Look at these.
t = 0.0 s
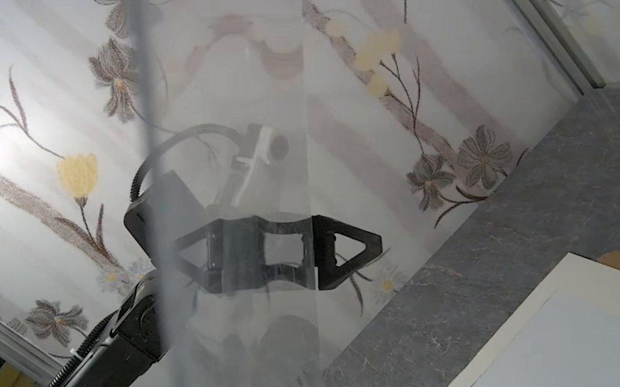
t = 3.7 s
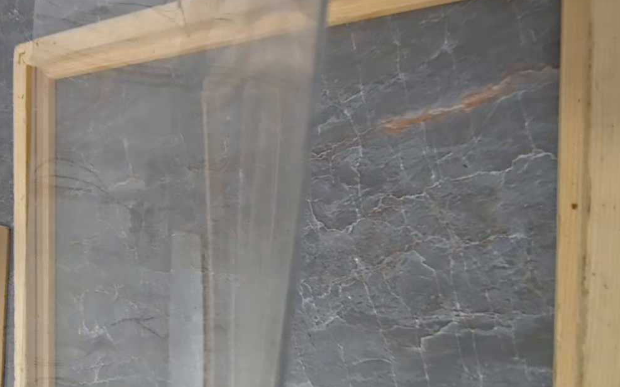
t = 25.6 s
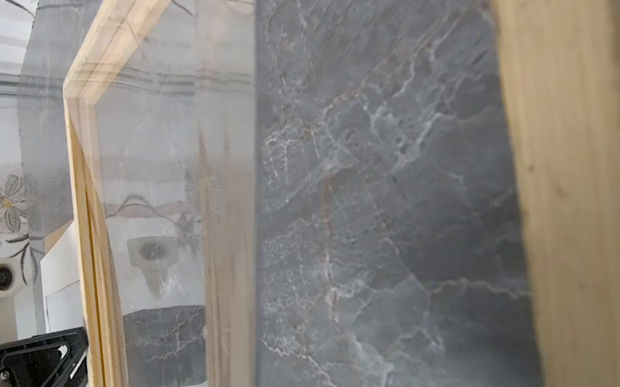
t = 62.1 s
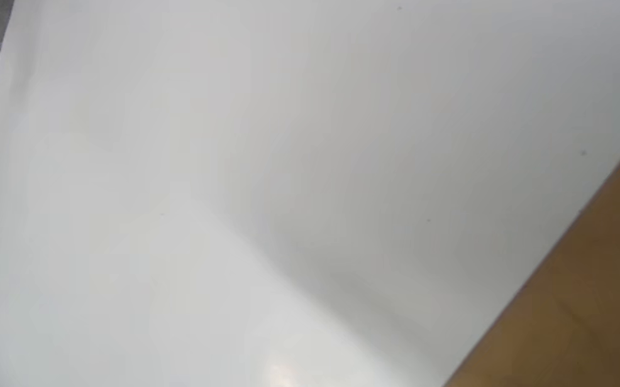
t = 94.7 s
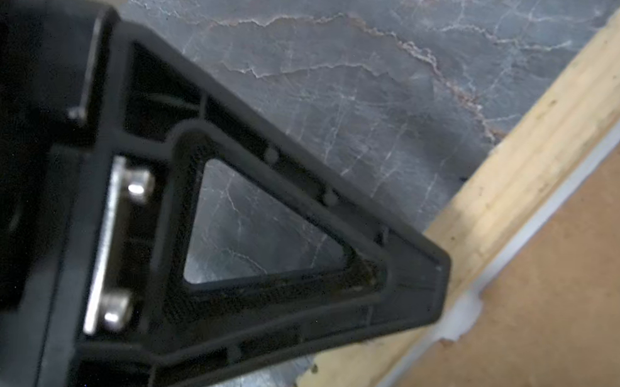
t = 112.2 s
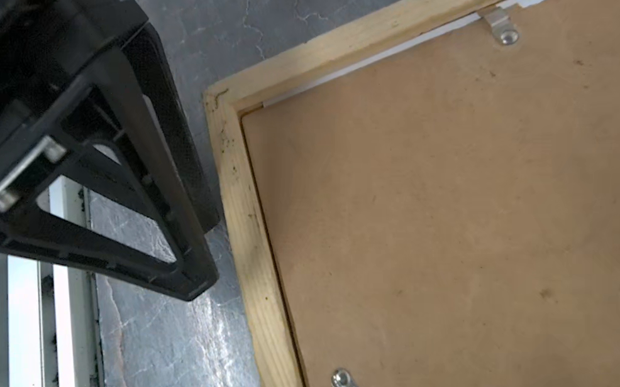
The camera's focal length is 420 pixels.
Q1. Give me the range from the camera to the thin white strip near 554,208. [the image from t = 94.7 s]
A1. about 11.1 cm

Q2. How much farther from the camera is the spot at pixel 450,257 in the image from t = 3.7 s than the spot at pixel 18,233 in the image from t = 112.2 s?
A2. 8.6 cm

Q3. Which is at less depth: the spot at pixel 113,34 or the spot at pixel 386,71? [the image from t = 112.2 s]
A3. the spot at pixel 113,34

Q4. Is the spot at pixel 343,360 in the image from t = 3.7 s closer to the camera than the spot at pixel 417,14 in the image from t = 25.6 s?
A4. no

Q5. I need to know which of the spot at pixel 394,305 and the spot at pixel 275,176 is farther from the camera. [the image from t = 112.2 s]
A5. the spot at pixel 275,176

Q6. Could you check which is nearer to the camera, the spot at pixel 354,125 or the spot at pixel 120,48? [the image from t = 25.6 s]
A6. the spot at pixel 354,125

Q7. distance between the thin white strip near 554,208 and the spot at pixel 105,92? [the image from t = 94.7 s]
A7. about 10.2 cm

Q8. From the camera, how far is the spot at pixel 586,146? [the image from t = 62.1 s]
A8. about 11.3 cm

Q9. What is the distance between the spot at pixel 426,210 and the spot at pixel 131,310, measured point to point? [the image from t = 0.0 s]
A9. about 60.4 cm

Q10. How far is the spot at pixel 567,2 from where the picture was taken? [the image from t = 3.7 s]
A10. about 18.8 cm

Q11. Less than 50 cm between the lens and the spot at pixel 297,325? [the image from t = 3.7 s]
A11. yes

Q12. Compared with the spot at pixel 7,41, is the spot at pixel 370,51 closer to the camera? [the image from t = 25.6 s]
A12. yes

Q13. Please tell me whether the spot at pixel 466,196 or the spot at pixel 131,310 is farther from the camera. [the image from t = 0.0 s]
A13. the spot at pixel 466,196

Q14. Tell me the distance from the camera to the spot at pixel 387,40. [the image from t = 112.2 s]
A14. about 19.6 cm

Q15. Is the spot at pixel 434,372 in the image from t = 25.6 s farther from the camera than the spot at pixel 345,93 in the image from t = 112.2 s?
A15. no

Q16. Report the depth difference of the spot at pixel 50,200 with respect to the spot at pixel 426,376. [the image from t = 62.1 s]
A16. about 8.7 cm

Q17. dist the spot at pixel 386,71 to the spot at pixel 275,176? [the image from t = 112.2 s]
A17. about 6.5 cm

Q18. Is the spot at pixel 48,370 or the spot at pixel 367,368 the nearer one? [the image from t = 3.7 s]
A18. the spot at pixel 367,368

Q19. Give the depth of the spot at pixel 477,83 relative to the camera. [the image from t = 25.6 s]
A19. about 9.6 cm

